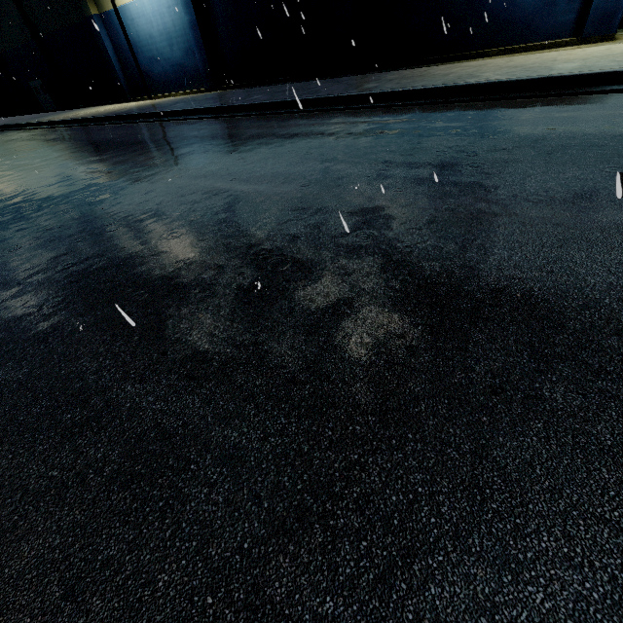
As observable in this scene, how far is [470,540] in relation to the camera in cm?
106

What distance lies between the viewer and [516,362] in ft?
5.15

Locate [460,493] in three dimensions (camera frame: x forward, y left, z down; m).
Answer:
(1.17, -0.56, 0.68)

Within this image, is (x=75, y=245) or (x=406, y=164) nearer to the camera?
(x=75, y=245)

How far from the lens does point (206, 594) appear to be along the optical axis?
3.43 ft

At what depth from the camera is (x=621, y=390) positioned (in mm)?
1384

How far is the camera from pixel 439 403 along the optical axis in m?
1.46

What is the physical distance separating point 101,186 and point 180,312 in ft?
15.8

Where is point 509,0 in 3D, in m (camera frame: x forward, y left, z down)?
(11.98, -7.62, -11.96)

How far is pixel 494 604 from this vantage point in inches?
36.8

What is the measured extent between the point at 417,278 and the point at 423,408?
1046 mm

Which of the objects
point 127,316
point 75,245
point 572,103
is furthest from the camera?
point 572,103

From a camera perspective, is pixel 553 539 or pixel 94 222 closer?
pixel 553 539

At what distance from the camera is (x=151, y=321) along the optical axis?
2260 mm

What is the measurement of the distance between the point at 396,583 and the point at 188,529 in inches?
30.6

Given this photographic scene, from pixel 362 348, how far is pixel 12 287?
11.2 ft

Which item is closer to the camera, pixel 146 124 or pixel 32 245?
pixel 32 245

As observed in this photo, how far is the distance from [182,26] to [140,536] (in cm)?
2728

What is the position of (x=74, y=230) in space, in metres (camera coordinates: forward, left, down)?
(3.98, 3.03, -1.04)

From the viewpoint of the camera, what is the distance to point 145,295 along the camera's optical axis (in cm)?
254

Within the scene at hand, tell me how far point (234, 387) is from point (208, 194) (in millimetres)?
3503

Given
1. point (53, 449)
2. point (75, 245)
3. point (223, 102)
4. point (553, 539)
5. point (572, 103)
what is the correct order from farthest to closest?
point (223, 102) → point (572, 103) → point (75, 245) → point (53, 449) → point (553, 539)

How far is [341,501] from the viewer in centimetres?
120
